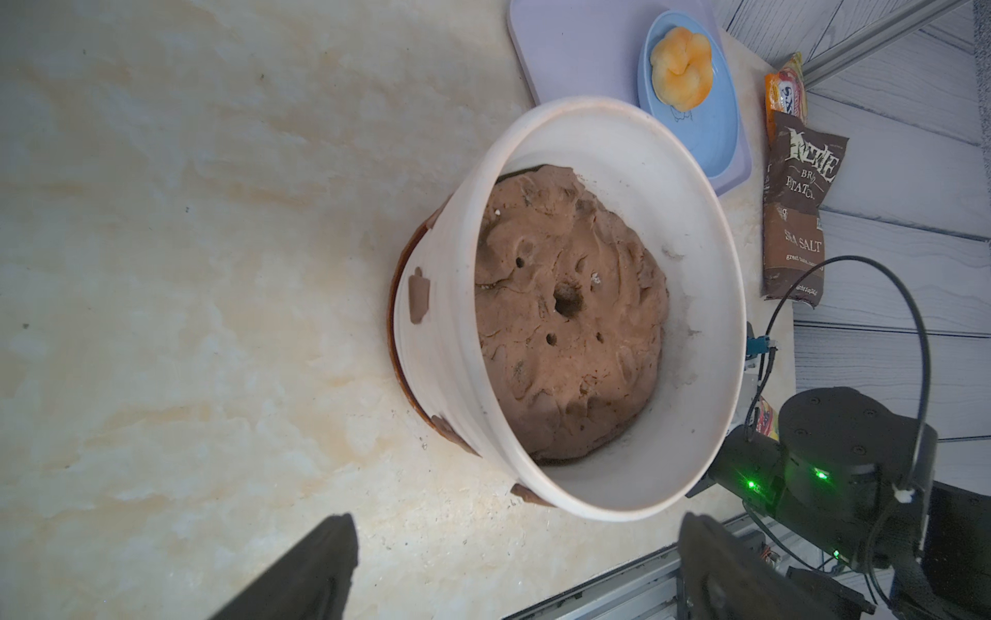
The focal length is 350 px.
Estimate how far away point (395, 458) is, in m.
0.28
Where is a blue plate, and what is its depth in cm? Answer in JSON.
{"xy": [707, 125], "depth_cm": 48.9}
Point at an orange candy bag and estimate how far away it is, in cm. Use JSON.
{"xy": [786, 82], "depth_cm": 56.3}
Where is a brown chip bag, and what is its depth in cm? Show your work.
Pixel: (806, 153)
Edges: (791, 285), (810, 129)
Size in pixels = √((810 - 791)² + (285 - 129)²) = 157 px
Real size ≈ 24.7 cm
Distance = focal length · real size / size in pixels = 350 · 24.7 / 157 = 55.1 cm
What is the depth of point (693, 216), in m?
0.22
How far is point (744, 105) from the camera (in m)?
0.56
